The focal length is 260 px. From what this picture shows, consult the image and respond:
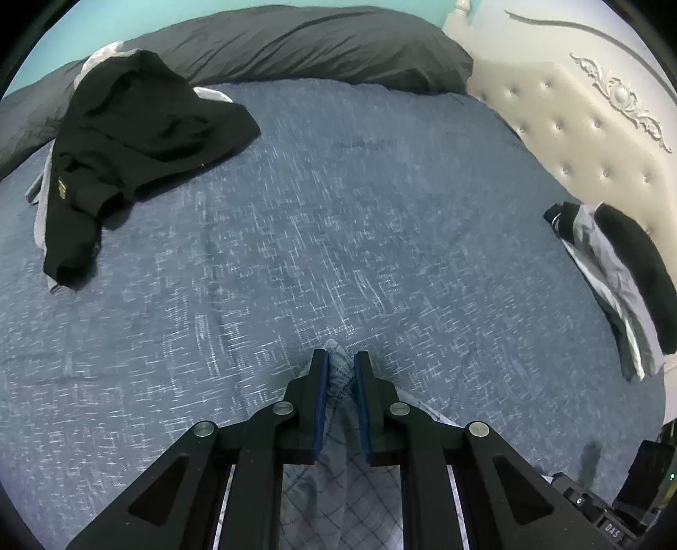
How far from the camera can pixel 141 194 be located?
218 millimetres

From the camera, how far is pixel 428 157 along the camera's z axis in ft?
1.25

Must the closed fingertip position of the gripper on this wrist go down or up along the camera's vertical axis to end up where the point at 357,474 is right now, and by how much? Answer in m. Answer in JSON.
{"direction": "down", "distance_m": 0.066}

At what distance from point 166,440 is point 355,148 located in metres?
0.41

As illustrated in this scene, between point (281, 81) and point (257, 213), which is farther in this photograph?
point (281, 81)

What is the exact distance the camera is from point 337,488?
0.352ft

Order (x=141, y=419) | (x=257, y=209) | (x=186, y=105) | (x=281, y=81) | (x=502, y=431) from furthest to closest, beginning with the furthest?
(x=281, y=81), (x=186, y=105), (x=257, y=209), (x=502, y=431), (x=141, y=419)

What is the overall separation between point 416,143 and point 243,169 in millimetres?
307

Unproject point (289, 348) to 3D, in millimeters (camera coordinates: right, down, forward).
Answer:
(-37, 45, 187)

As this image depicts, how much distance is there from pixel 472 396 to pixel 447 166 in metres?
0.36

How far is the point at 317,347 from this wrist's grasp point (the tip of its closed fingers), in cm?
6.5

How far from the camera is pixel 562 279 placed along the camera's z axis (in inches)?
12.06

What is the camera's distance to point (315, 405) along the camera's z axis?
73 millimetres

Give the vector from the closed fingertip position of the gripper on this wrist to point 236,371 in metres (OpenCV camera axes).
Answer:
(-0.074, 0.025, 0.039)

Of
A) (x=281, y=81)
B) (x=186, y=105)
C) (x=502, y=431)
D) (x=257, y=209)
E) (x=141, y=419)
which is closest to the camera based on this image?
(x=141, y=419)

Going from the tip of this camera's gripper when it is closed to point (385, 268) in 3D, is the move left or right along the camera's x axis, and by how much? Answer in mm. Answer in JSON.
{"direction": "right", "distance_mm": 44}

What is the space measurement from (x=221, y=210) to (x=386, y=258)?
0.18m

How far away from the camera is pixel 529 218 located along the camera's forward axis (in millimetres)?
367

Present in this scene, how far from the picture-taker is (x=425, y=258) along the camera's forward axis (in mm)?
263

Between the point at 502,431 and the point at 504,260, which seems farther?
the point at 504,260

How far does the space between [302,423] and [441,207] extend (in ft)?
1.07

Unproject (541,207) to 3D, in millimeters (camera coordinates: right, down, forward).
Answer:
(422, -170, 404)

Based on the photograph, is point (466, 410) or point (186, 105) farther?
point (186, 105)

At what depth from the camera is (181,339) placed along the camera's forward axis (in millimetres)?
170

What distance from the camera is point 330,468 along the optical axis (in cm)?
11.3

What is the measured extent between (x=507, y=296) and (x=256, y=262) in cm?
27.8

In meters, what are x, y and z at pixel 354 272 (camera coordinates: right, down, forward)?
(0.013, -0.014, 0.235)
